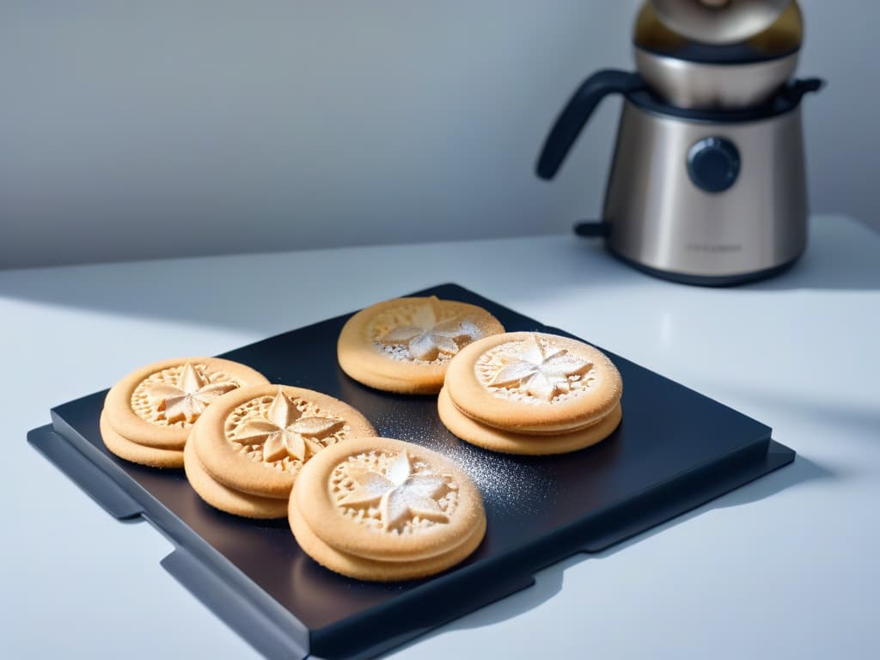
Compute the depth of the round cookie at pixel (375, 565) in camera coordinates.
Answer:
about 66.9 centimetres
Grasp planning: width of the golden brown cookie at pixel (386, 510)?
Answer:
about 8.0 centimetres
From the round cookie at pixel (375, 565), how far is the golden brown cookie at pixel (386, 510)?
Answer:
about 2.6 centimetres
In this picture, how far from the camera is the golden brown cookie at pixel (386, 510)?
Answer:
about 68.4 centimetres
